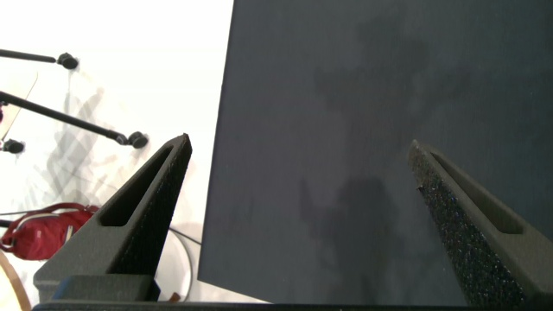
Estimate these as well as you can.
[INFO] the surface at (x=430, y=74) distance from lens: 0.378 m
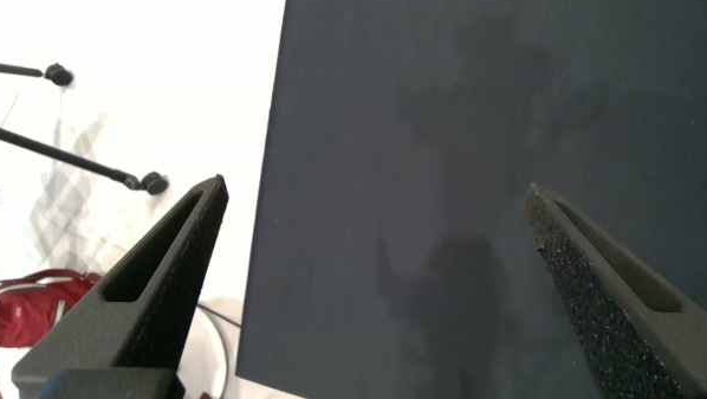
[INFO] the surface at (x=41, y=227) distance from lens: 1.629 m
